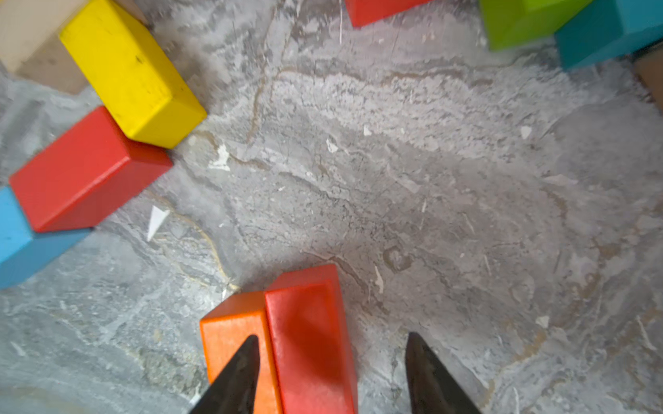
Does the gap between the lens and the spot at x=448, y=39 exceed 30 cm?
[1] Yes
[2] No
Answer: [2] No
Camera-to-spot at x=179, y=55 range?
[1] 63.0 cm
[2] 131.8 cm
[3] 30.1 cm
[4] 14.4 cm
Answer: [4] 14.4 cm
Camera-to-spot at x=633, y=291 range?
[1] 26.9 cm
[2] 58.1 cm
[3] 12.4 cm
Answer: [3] 12.4 cm
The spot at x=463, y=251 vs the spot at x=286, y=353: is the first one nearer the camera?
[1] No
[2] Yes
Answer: [1] No
